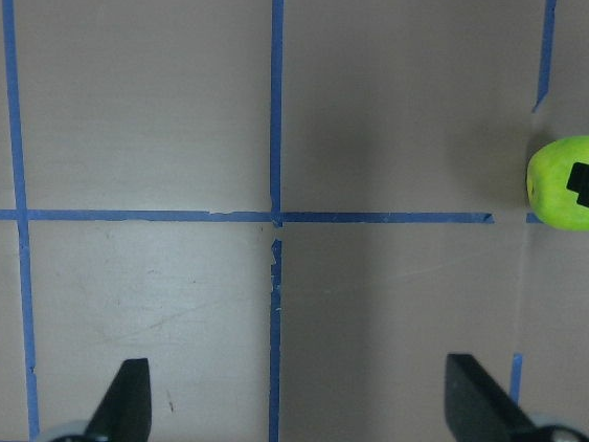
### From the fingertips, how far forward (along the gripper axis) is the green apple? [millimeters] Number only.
246

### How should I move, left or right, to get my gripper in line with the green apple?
right

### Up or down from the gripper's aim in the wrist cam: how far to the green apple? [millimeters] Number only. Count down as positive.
-28

